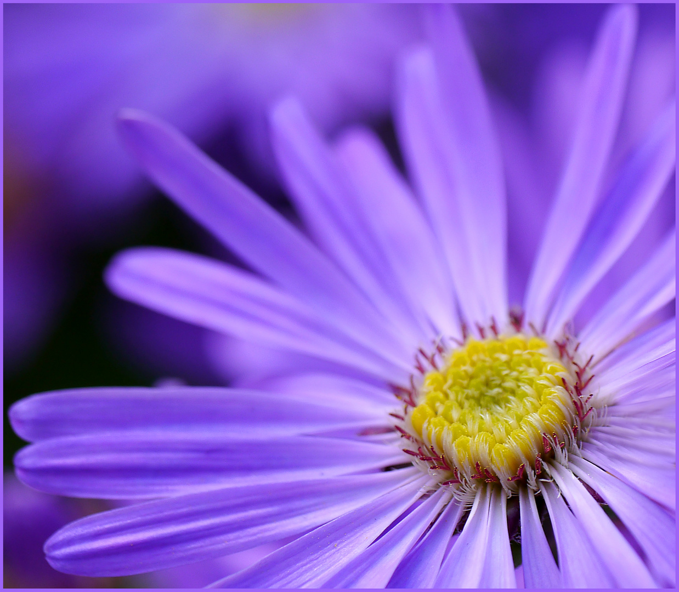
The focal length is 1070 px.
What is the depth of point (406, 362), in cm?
5.4
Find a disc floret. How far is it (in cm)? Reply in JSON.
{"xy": [496, 410], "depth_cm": 4.9}
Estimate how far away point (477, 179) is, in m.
0.054
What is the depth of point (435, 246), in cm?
5.5
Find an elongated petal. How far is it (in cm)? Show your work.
Location: (185, 463)
Opposite edges: (17, 468), (402, 455)
Size in the image = sqrt((402 - 17)**2 + (468 - 455)**2) = 385 px
Actual size ~ 1.6 cm
Distance = focal length * actual size / size in the image = 1070 * 1.6 / 385 = 4.4 cm
